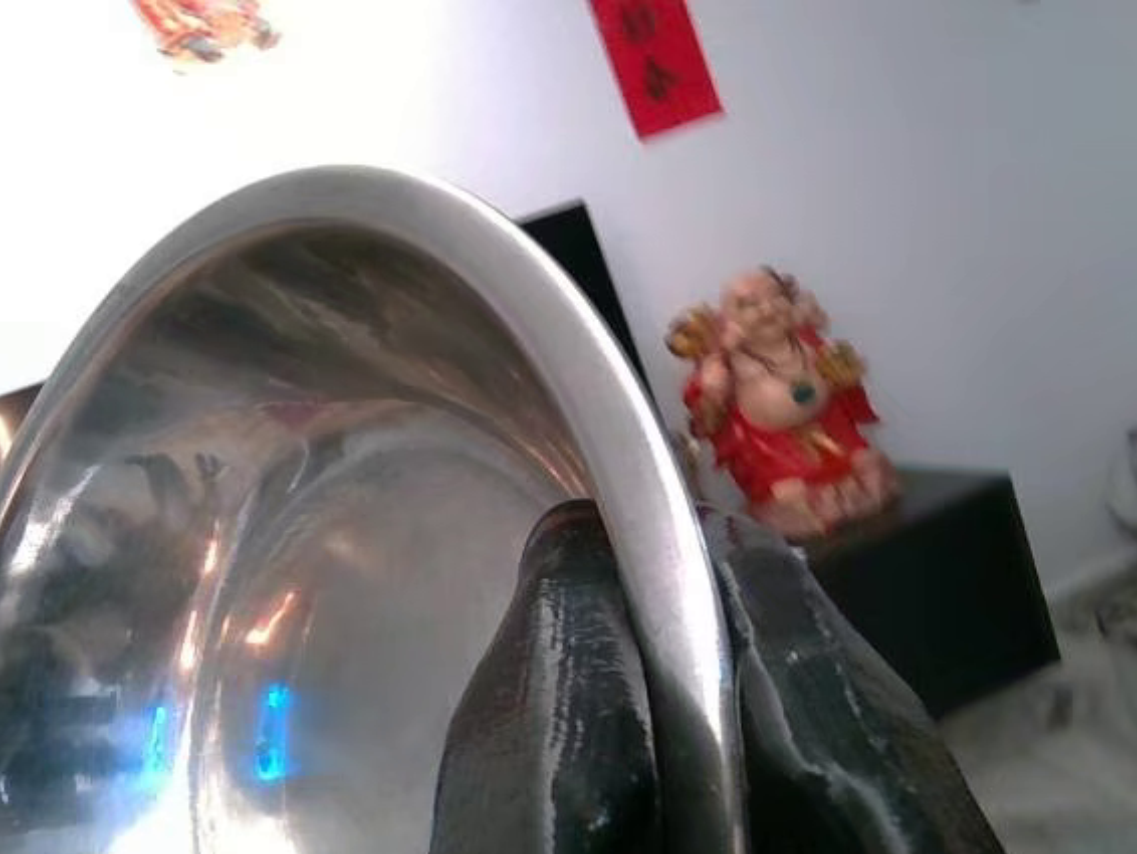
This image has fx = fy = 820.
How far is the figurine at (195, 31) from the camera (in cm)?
124.7
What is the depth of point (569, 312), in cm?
7.7
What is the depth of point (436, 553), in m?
0.135
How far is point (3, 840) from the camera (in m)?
0.152
